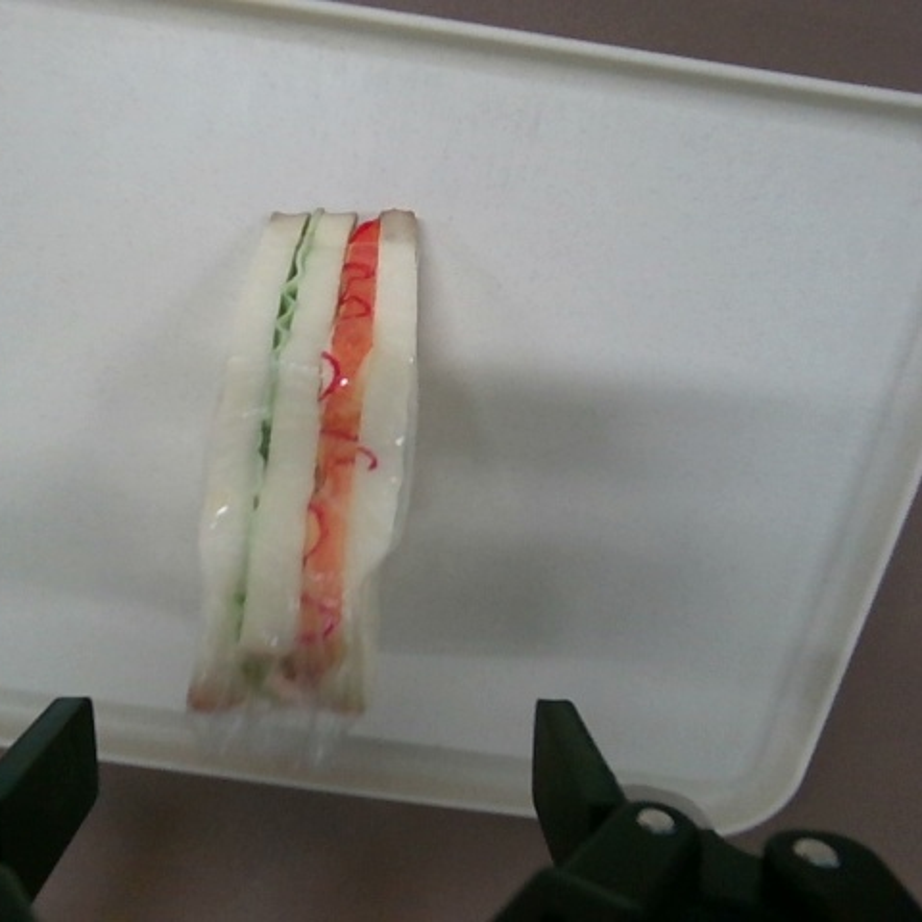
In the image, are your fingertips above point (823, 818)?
Yes.
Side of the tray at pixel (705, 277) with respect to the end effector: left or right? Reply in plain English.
Right, that's it.
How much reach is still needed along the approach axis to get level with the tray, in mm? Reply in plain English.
90 millimetres from the fingertips.
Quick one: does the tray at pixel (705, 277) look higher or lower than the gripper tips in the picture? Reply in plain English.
In the picture, the tray at pixel (705, 277) appears higher than the gripper tips.
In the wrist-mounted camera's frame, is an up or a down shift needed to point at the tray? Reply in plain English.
In the picture, up.
